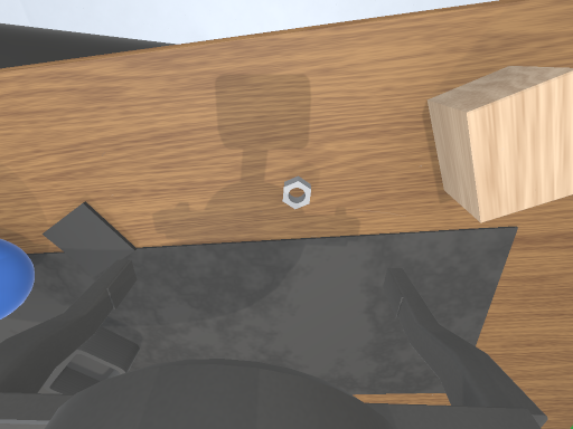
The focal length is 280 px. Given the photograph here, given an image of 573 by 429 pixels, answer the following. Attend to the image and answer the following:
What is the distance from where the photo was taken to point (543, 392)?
32.3 centimetres

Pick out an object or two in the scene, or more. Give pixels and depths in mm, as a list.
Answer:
- block [506, 140]: 141 mm
- tile [90, 239]: 231 mm
- nut [297, 200]: 208 mm

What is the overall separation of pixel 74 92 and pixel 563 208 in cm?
35.1

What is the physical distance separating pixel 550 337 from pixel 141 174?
1.319ft

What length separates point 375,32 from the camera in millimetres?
161

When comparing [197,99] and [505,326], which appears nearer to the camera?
[197,99]

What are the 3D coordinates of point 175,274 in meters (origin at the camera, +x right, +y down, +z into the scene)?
(-0.099, 0.053, 0.251)

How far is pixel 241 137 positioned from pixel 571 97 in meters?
0.174

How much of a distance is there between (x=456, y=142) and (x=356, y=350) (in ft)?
0.745

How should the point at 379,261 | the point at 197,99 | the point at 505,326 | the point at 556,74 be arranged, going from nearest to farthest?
the point at 556,74, the point at 197,99, the point at 379,261, the point at 505,326

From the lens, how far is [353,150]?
0.194 meters

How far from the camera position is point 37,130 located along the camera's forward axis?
0.194 meters

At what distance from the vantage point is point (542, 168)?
14.7 cm

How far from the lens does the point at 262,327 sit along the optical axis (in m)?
0.281

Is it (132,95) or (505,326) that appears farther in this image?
(505,326)

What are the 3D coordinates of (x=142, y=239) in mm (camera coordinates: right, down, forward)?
(-120, 21, 236)

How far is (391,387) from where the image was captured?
32.3cm

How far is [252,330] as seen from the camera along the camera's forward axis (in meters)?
0.283
